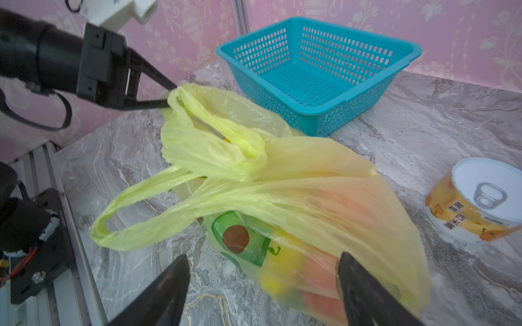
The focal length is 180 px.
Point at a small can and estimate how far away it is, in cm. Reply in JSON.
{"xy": [474, 203], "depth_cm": 18.9}
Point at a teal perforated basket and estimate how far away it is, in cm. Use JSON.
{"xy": [316, 70], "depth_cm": 50.1}
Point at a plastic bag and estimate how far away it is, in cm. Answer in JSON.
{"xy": [289, 201], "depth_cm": 13.1}
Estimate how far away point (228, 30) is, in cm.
73.4
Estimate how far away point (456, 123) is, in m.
0.332
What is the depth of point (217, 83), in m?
0.558
